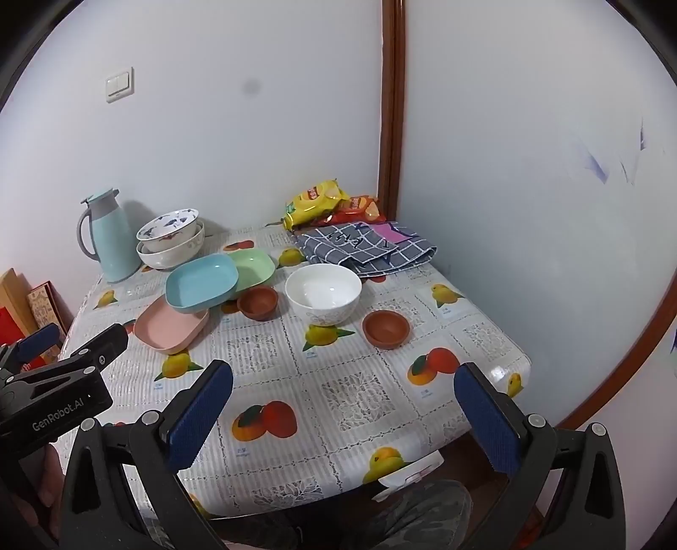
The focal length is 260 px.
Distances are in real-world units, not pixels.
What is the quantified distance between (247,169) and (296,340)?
52.7 centimetres

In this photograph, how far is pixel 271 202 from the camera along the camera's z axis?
731 millimetres

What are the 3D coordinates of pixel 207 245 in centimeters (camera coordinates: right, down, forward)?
(-36.9, -11.9, 63.6)

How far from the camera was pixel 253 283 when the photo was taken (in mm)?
499

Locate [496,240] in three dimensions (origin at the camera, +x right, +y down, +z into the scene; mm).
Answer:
(342, -109, 505)

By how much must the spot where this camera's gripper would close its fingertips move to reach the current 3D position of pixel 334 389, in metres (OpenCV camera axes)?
(-0.014, 0.096, 0.199)

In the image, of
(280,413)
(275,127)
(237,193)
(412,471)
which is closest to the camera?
(280,413)

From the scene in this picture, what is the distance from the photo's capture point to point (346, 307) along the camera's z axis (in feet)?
1.25

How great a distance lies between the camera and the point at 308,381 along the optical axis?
0.34 m

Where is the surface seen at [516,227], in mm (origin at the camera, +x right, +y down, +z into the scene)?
(357, -127, 445)

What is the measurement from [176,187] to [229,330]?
0.48 meters

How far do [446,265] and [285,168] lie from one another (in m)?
0.54

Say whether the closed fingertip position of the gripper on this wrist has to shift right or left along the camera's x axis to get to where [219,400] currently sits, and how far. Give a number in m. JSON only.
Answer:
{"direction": "left", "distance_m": 0.051}

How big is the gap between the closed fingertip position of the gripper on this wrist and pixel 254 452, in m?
0.22

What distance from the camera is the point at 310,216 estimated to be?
659 millimetres

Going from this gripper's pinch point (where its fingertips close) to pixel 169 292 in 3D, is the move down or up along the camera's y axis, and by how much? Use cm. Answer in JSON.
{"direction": "up", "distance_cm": 3.0}

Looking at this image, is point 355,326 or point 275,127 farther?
point 275,127

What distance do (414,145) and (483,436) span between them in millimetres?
789

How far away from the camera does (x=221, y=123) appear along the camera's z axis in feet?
1.77

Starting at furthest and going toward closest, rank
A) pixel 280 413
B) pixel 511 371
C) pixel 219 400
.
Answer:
pixel 511 371
pixel 280 413
pixel 219 400

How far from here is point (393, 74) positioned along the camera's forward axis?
0.59m

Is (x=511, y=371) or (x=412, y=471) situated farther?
(x=412, y=471)

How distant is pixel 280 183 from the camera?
711 millimetres

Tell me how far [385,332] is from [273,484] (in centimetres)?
27.5

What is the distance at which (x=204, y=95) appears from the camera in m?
0.47

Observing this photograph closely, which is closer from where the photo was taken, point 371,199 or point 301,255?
point 301,255

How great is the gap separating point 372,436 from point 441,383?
124mm
